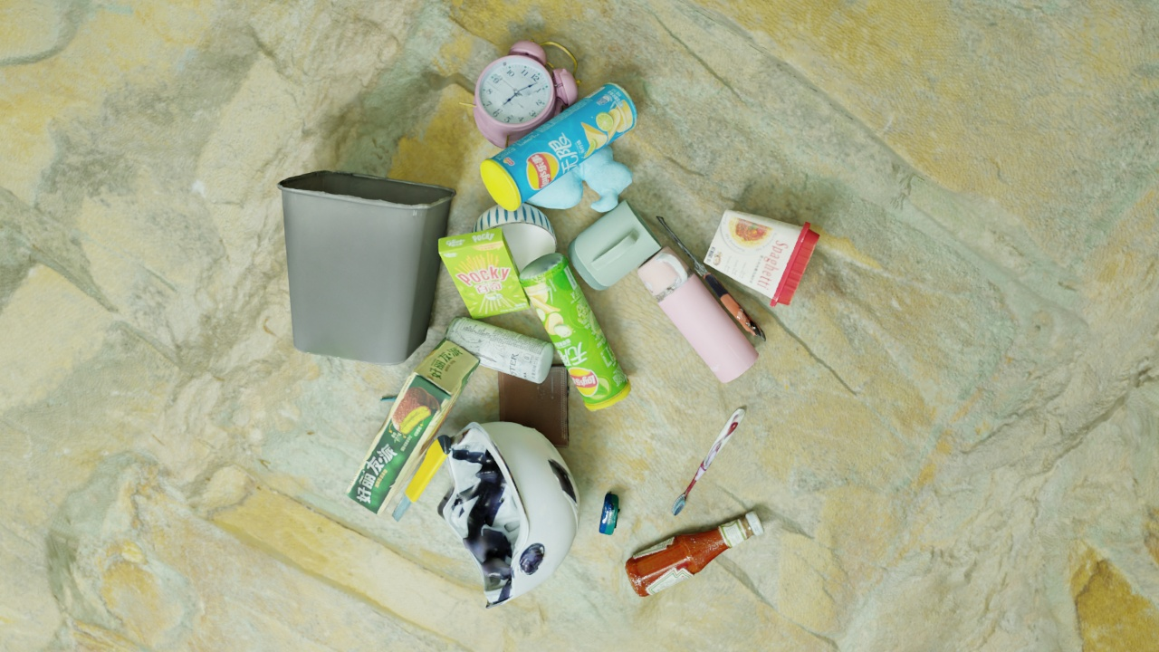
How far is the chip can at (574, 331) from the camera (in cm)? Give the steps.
Edges: (537, 258), (611, 405)
Actual size across the line of sight ≈ 22.3 cm
Size in the image = sqrt((611 - 537)^2 + (405 - 258)^2) = 165 px
Focal length ≈ 830 px
Depth = focal length * actual size / size in the image = 830 * 22.3 / 165 = 112.2 cm
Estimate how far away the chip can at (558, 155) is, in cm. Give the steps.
Edges: (488, 192), (632, 100)
Actual size across the line of sight ≈ 21.8 cm
Size in the image = sqrt((632 - 488)^2 + (192 - 100)^2) = 171 px
Depth = focal length * actual size / size in the image = 830 * 21.8 / 171 = 105.8 cm
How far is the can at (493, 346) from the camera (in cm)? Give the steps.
Edges: (446, 331), (551, 365)
Actual size across the line of sight ≈ 15.3 cm
Size in the image = sqrt((551 - 446)^2 + (365 - 331)^2) = 110 px
Depth = focal length * actual size / size in the image = 830 * 15.3 / 110 = 115.4 cm
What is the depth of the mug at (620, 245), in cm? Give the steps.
Edges: (577, 273), (644, 223)
Actual size across the line of sight ≈ 11.1 cm
Size in the image = sqrt((644 - 577)^2 + (273 - 223)^2) = 84 px
Depth = focal length * actual size / size in the image = 830 * 11.1 / 84 = 109.7 cm
